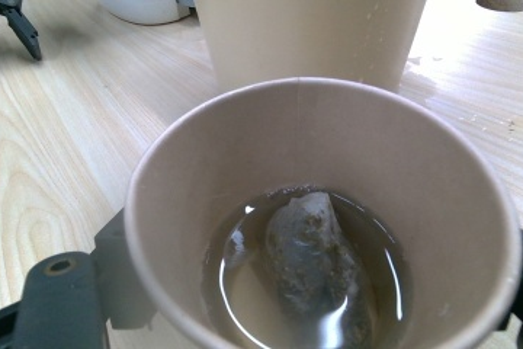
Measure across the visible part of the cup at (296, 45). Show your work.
True size ≈ 12.3 cm
Edge pixels: (208, 45), (410, 45)
Size in the image = 410 − 208 = 202 px
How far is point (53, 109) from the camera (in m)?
0.24
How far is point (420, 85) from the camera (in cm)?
22.8
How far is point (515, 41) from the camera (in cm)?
26.4
